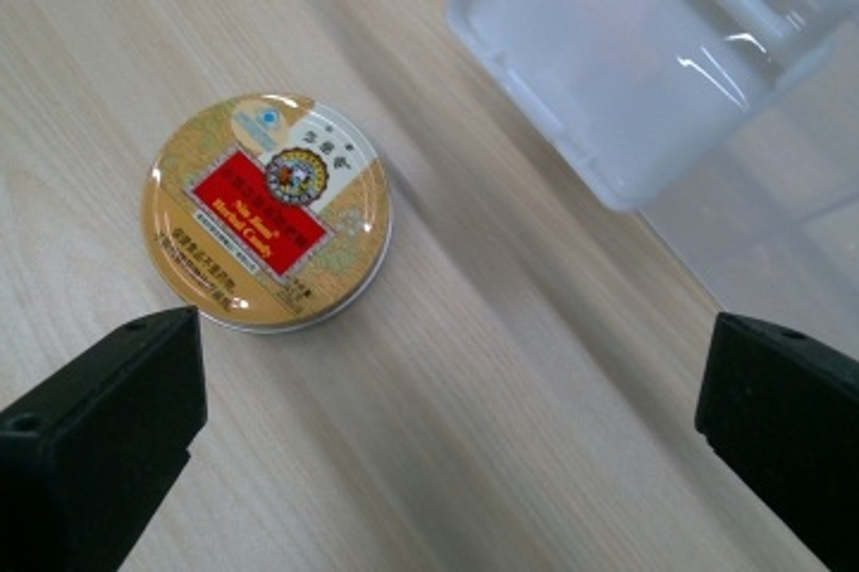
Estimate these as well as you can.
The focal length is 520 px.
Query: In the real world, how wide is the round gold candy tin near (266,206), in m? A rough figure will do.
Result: 0.07 m.
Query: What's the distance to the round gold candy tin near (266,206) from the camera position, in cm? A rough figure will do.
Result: 15 cm.
